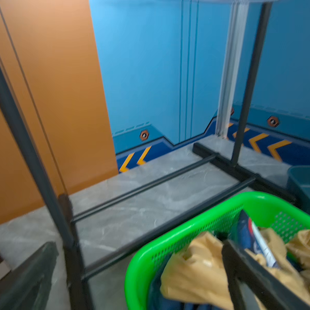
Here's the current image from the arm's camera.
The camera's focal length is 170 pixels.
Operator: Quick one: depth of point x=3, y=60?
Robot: ~37.5 cm.
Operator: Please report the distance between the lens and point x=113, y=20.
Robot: ~48.4 cm.
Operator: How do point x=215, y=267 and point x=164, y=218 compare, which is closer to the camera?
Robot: Point x=215, y=267.
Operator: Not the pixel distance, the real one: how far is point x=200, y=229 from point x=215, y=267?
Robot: ~10.9 cm.
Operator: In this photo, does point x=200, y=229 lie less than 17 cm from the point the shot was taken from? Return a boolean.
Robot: False
